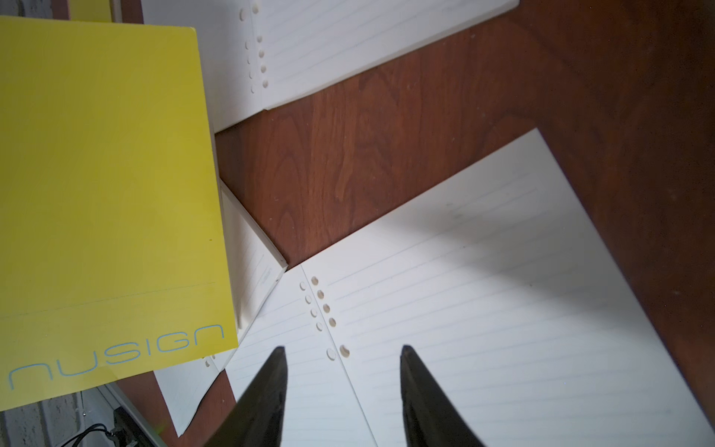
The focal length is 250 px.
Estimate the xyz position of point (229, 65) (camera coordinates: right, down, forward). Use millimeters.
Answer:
(-91, -111, 192)

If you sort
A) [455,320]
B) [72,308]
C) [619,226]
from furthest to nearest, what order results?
[72,308] > [455,320] > [619,226]

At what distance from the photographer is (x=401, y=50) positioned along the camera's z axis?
0.421 ft

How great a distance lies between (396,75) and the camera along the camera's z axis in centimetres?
13.3

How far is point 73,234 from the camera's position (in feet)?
0.526

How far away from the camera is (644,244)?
3.75 inches

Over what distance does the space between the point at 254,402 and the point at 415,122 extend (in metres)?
0.128

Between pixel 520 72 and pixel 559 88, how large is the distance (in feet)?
0.054

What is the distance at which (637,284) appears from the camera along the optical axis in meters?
0.097

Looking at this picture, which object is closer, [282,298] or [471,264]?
[471,264]

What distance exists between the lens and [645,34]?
8.9cm

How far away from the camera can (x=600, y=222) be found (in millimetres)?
101

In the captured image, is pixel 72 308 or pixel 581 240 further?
pixel 72 308

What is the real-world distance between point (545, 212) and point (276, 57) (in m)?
0.176

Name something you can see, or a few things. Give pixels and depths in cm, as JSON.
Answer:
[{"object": "cover", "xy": [104, 174], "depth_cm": 15.9}]

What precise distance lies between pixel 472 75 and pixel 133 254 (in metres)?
0.228

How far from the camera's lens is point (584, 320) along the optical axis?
0.349ft

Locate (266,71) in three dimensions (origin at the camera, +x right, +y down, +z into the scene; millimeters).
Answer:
(-58, -97, 174)
